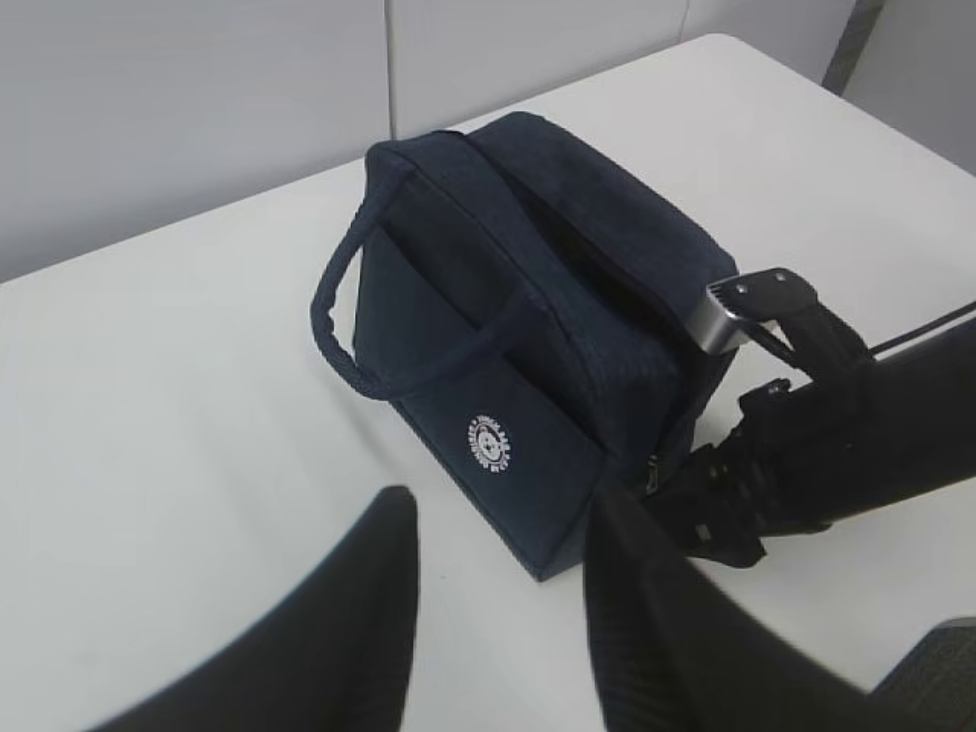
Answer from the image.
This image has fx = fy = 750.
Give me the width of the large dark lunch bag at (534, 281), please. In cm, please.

23.5 cm

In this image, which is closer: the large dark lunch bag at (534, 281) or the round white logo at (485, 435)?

The large dark lunch bag

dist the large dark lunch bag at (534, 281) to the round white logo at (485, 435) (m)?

0.118 m

